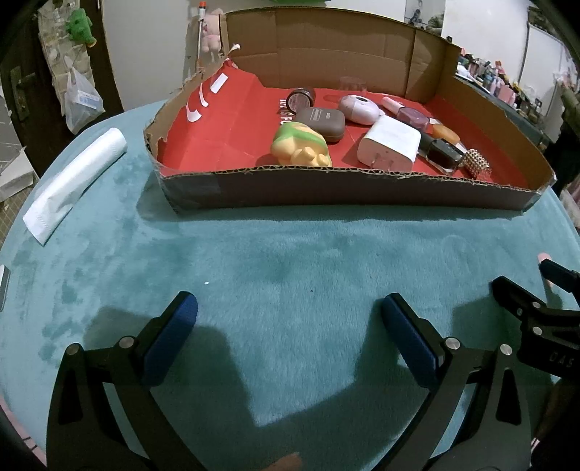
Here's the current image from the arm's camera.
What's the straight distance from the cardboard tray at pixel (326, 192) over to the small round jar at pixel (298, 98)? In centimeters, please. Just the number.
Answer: 14.7
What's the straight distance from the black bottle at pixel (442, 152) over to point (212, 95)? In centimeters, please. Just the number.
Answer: 23.5
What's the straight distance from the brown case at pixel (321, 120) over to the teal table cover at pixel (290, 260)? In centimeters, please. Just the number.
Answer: 13.1
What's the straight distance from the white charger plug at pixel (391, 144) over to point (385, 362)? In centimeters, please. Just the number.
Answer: 14.6
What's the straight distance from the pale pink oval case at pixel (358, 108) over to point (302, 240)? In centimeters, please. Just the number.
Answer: 15.7
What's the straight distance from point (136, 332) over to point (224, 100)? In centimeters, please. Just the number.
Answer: 22.2
